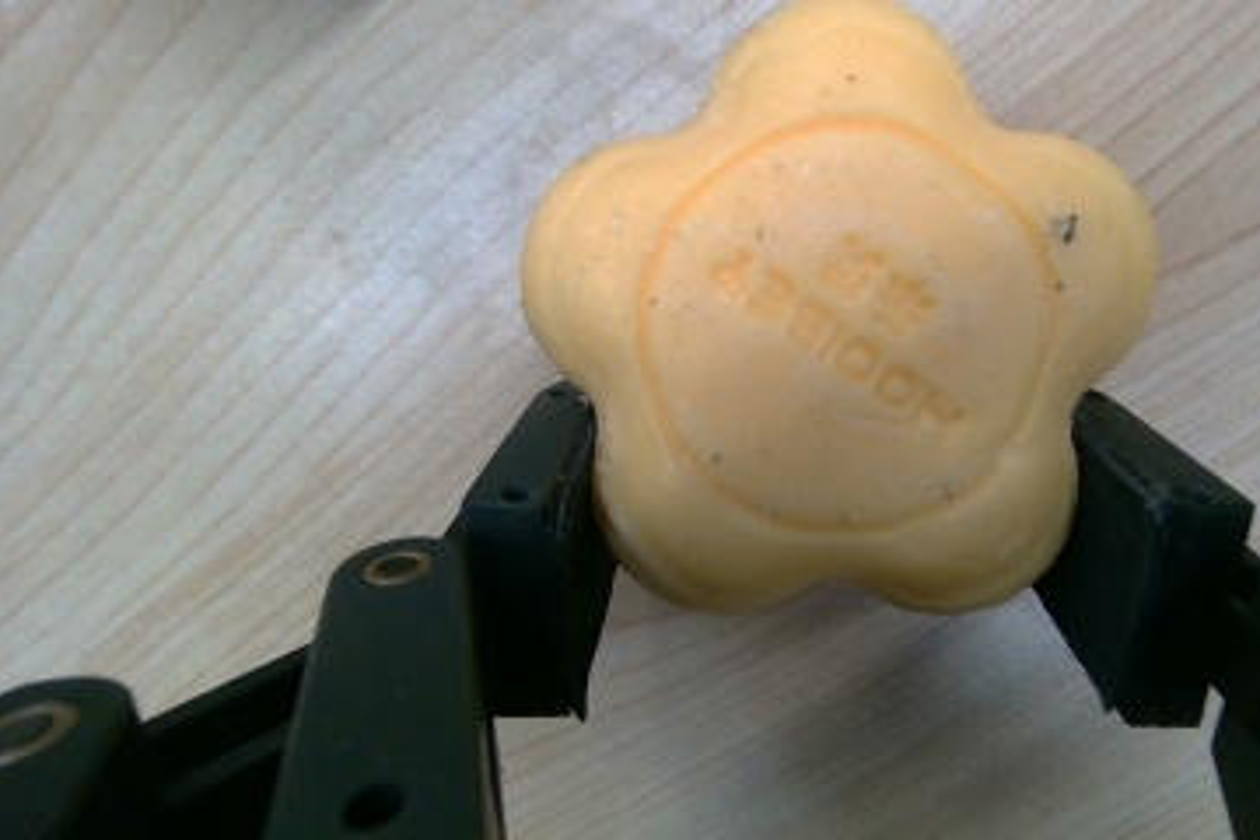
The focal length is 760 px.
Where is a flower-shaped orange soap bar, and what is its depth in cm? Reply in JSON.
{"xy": [838, 274], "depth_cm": 6.7}
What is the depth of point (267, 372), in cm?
11.5
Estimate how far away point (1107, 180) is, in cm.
7.2
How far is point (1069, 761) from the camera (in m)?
0.123
